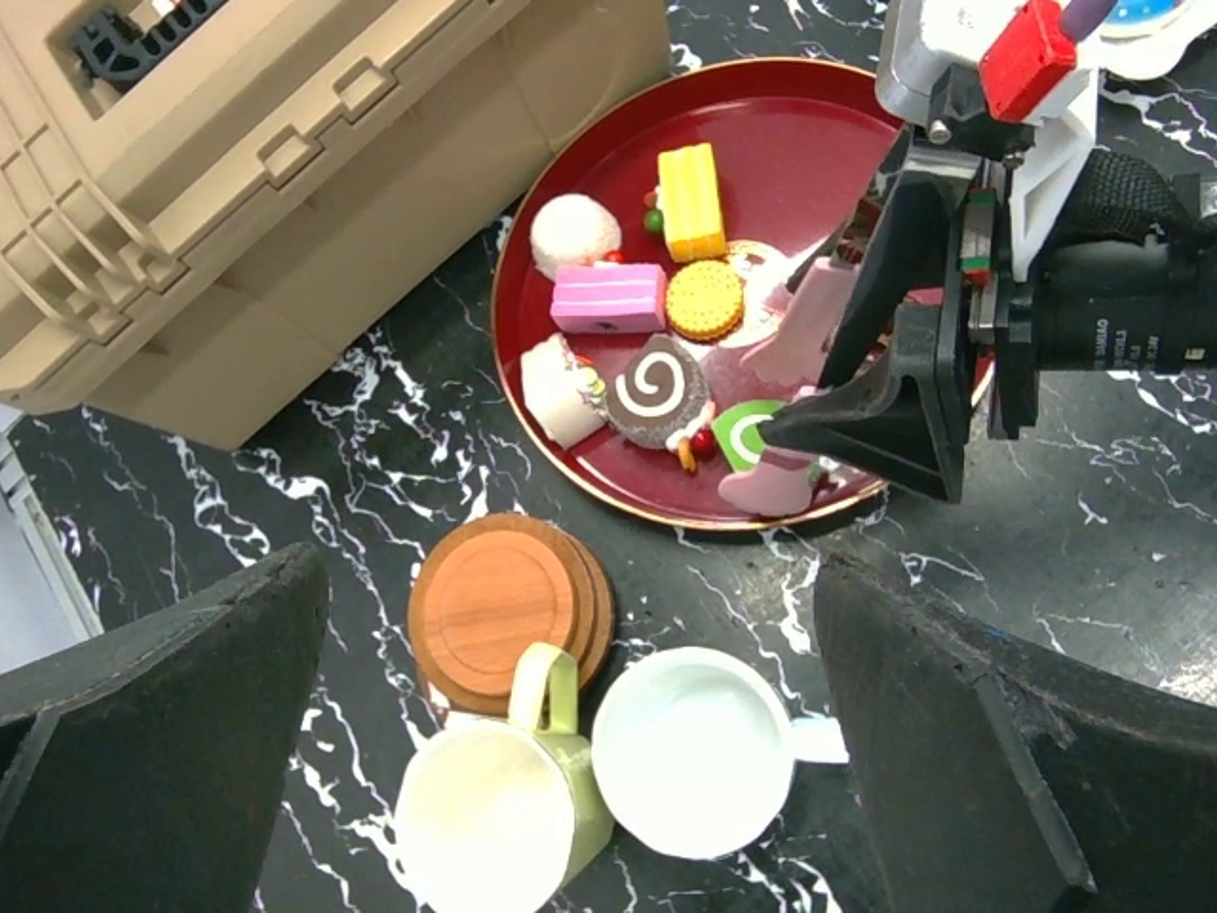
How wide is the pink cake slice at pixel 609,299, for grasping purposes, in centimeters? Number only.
4.1
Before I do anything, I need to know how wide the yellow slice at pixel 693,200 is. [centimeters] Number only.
3.8
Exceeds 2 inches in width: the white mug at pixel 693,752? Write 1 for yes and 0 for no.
1
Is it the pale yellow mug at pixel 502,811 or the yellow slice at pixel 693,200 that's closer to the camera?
pale yellow mug
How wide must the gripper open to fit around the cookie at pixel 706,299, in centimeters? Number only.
4.5
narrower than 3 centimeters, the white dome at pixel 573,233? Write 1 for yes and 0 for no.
0
